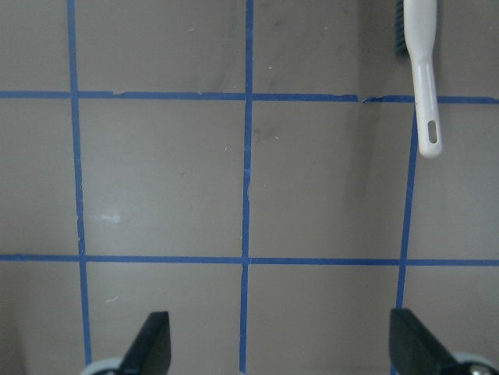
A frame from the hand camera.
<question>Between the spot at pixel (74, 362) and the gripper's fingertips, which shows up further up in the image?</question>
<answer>the gripper's fingertips</answer>
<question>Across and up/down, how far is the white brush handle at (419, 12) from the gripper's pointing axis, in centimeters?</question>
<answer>19.0 centimeters right, 24.2 centimeters up</answer>
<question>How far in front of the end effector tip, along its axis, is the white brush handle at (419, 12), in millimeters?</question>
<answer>307 millimeters</answer>
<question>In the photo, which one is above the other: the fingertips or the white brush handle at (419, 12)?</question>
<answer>the white brush handle at (419, 12)</answer>
